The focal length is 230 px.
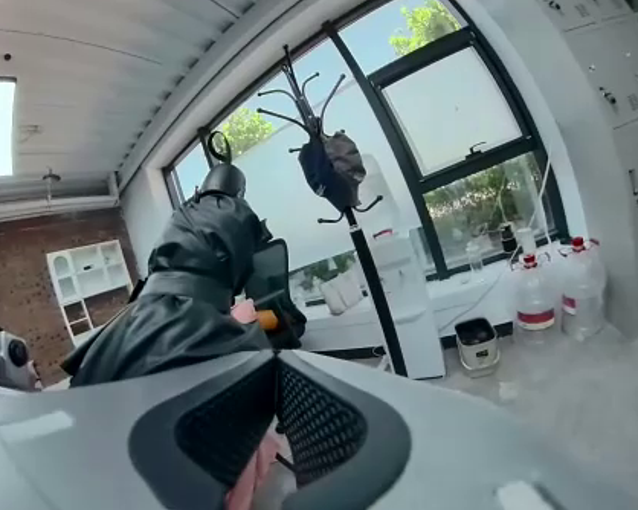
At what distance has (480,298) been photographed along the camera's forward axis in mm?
1263

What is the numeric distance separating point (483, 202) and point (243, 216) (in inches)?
69.60

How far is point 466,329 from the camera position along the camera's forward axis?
1.230 meters

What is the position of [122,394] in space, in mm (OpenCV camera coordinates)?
(-57, 44, 49)

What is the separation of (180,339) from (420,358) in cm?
135.6

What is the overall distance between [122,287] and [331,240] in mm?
2886

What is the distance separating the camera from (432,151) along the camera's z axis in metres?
1.460

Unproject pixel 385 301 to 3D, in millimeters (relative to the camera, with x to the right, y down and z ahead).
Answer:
(252, 176, 867)

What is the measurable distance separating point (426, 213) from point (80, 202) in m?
3.967

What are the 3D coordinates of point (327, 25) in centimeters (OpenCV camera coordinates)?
(14.7, -186.8, 139.1)

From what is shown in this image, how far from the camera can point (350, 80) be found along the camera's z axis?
151.7cm

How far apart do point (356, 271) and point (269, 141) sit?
1401 millimetres

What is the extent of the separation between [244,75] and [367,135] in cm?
124.5

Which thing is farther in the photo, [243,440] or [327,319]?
[327,319]

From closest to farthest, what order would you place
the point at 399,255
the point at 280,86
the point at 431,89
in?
the point at 399,255
the point at 431,89
the point at 280,86

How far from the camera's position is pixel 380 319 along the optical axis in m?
0.884

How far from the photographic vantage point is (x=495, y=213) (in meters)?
1.412

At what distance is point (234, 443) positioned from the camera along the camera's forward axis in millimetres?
74

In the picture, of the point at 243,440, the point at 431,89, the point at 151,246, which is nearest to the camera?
the point at 243,440

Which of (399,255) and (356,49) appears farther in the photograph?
(356,49)

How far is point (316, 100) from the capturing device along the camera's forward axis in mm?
1671

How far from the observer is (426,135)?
1.440m

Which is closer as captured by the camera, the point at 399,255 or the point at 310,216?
the point at 399,255
